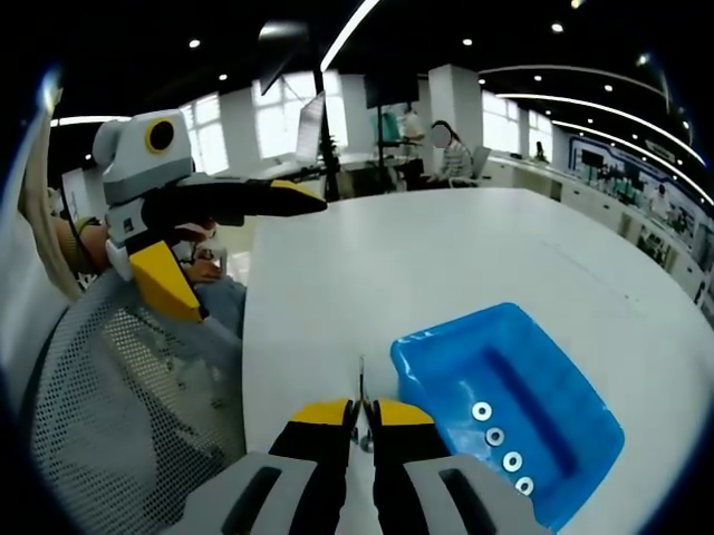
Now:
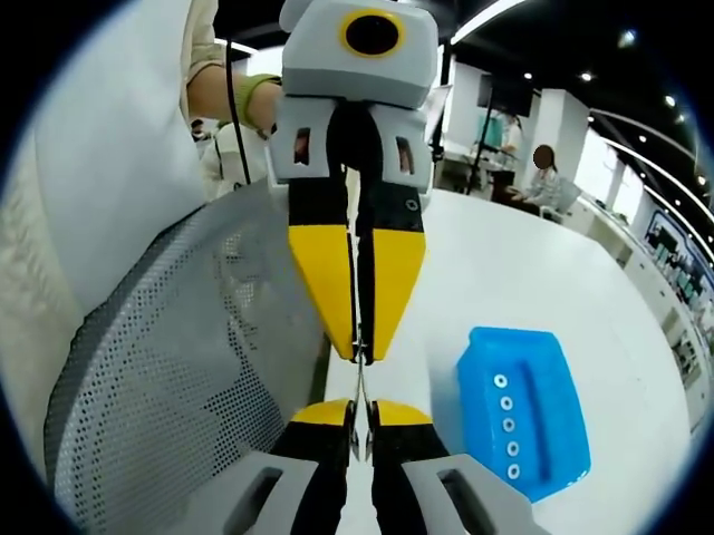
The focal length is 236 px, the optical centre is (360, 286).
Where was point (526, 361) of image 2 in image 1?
[489, 346]
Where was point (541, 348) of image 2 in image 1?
[503, 324]
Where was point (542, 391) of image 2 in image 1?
[524, 371]
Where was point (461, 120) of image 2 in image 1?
[357, 128]
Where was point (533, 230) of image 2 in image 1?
[452, 202]
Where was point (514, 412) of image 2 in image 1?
[499, 412]
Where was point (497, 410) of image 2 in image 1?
[474, 421]
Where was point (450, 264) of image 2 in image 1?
[364, 271]
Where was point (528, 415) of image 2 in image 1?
[517, 406]
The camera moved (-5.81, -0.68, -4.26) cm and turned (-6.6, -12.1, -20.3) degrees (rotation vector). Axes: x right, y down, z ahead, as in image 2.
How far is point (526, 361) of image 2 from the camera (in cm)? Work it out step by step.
In image 1: (489, 346)
Lens distortion: too large to triangulate
Depth ≈ 21.7 cm
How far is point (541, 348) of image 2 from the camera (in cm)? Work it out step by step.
In image 1: (503, 324)
Lens distortion: too large to triangulate
Depth ≈ 20.3 cm
